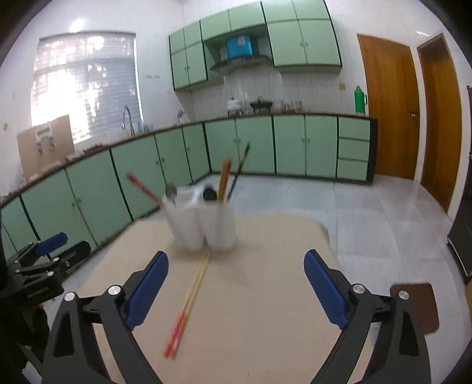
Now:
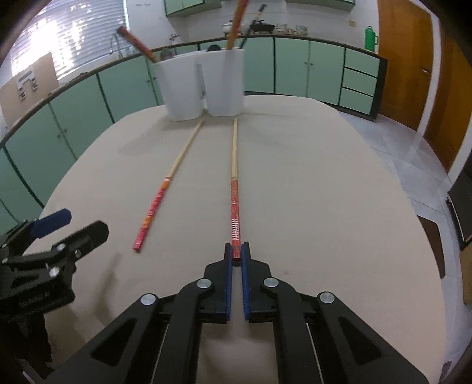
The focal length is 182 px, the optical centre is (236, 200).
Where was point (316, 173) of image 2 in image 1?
[280, 313]
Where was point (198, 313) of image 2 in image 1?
on the gripper
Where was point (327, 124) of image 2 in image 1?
[303, 253]
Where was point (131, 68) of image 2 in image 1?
[141, 147]
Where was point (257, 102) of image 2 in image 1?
[249, 230]
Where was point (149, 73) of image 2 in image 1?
[158, 153]
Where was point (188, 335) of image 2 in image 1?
on the gripper
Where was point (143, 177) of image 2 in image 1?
[163, 306]
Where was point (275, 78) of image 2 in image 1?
[275, 157]
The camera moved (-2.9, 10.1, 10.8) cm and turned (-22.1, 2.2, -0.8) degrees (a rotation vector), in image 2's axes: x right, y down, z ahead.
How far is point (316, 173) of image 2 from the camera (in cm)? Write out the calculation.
In image 1: (280, 313)
Lens distortion: too large to triangulate
Depth ≈ 18.0 cm
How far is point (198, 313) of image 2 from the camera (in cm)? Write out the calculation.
In image 1: it moves with the camera, so can't triangulate
Depth ≈ 6.3 cm
